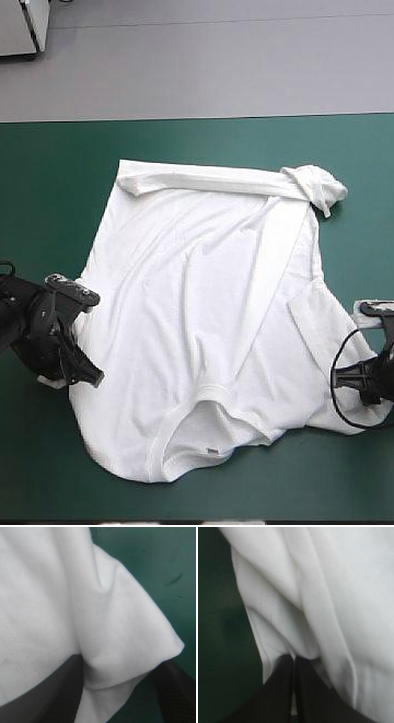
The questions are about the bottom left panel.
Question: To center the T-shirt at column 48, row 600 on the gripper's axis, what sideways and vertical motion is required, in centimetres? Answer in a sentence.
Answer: Go 3.8 centimeters left and 4.3 centimeters up.

